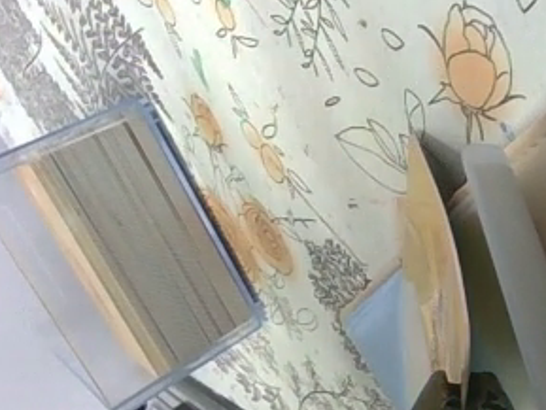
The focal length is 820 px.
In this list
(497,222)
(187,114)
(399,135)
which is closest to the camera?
(497,222)

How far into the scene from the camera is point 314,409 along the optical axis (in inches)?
12.84

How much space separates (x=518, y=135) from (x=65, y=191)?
0.636 feet

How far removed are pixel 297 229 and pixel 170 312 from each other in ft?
0.265

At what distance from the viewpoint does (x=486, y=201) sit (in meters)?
0.126

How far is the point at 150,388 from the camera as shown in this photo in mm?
306

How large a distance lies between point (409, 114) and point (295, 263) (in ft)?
0.350

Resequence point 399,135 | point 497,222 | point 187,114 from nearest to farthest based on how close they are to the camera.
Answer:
point 497,222 → point 399,135 → point 187,114

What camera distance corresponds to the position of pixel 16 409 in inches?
32.32

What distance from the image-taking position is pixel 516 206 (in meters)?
0.125

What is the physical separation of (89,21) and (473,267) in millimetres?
211

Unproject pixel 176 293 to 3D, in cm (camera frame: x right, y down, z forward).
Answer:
(-3.2, 3.2, 30.2)

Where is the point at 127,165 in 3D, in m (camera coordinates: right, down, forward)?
(-0.047, -0.013, 0.298)

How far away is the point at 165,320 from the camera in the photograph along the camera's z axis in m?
0.300

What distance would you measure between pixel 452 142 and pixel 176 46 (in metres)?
0.123

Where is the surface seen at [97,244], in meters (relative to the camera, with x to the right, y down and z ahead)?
(-0.056, 0.014, 0.294)

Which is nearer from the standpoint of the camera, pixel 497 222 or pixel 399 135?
pixel 497 222

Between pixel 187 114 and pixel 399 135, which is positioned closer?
pixel 399 135

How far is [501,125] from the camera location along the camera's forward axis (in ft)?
0.430

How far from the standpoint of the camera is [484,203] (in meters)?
0.126

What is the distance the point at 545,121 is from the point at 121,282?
202 millimetres

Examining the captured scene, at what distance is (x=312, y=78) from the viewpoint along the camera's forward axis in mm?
184
